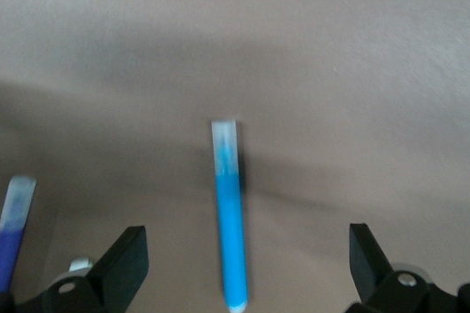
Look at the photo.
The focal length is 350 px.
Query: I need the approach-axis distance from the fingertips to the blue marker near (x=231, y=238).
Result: 0.053 metres ahead.
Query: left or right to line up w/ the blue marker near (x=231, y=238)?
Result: Hmm, left.
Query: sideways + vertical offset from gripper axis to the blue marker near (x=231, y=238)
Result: The gripper should go 0.014 metres left and 0.032 metres down.
